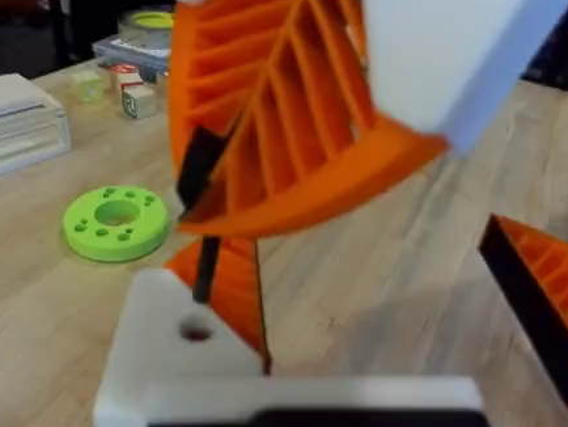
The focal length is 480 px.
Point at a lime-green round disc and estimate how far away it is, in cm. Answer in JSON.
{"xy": [115, 220], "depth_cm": 43.6}
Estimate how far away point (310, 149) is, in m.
0.116
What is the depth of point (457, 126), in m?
0.096
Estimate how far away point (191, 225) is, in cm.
12.9
